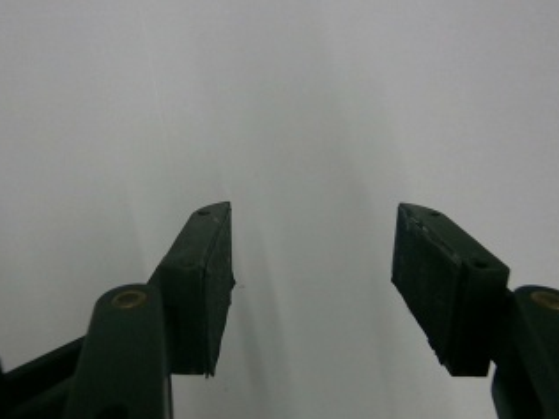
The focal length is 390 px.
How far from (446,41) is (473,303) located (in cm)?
18.1

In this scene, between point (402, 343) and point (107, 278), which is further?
point (402, 343)

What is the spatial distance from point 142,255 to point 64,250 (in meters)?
0.03

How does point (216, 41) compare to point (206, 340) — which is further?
point (216, 41)

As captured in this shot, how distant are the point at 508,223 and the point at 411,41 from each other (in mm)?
110

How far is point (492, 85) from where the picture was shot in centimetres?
21.2

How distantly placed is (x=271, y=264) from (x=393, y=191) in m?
0.07

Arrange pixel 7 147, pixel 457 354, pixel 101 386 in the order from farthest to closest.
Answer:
pixel 7 147 → pixel 457 354 → pixel 101 386

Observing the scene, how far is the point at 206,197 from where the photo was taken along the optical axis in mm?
163

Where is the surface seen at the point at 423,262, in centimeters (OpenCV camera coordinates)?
(3.2, 1.2, 8.4)

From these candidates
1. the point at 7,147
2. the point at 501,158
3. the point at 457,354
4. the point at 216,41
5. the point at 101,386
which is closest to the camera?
the point at 101,386

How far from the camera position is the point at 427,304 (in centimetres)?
8.2

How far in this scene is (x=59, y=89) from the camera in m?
0.15

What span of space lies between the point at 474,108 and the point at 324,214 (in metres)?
0.11

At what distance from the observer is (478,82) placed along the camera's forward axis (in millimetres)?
209

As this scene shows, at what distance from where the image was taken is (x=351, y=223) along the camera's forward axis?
0.591 ft

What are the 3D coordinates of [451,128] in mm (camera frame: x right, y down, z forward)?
(91, -43, 201)

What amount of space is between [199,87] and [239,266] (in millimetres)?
79

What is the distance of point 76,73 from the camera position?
0.501ft

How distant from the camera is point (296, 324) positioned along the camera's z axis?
168 millimetres

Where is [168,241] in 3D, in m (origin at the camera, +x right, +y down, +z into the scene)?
(-0.045, 0.013, 0.157)

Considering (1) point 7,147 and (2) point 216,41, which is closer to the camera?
(1) point 7,147

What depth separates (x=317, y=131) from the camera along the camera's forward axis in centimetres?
18.0
